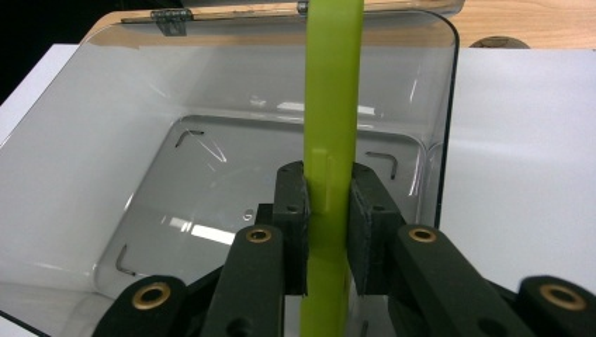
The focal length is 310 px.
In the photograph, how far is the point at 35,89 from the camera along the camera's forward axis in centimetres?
38.7

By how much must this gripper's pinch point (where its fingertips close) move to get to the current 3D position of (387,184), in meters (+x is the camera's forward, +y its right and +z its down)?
(0.093, 0.052, 0.004)

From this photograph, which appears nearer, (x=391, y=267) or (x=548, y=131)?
(x=391, y=267)

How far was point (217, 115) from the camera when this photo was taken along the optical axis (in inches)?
10.93

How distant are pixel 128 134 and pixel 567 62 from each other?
0.332 metres

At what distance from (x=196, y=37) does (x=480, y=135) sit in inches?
7.85

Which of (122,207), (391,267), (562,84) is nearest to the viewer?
(391,267)

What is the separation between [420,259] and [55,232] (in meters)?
0.238

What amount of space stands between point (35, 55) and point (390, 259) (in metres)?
1.545

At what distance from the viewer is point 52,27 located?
3.837 ft

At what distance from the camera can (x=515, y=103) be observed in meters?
0.210

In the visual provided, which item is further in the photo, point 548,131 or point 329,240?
point 548,131

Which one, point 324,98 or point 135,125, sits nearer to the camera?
point 324,98

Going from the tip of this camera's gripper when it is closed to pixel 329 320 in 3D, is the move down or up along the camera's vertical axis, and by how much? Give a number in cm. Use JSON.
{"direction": "down", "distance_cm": 3.9}

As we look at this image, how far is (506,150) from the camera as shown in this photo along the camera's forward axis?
196 mm

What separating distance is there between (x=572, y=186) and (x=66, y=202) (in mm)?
320

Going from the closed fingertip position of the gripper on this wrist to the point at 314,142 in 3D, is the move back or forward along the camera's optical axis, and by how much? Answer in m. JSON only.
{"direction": "back", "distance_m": 0.035}

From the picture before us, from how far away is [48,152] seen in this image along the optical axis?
19.2 cm

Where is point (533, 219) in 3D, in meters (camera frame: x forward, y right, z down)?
(0.173, 0.135, 0.029)

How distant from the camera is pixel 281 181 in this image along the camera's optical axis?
8.1cm

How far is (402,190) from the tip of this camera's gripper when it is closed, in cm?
10.7

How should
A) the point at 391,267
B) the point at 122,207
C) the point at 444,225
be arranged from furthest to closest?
the point at 122,207
the point at 444,225
the point at 391,267

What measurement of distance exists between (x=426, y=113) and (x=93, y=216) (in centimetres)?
25.9

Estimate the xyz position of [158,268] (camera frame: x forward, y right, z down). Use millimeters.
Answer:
(220, -101, 73)

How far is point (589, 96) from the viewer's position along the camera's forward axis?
0.653ft

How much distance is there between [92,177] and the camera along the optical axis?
222 millimetres

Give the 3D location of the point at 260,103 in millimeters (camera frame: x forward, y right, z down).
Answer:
(271, -32, -58)
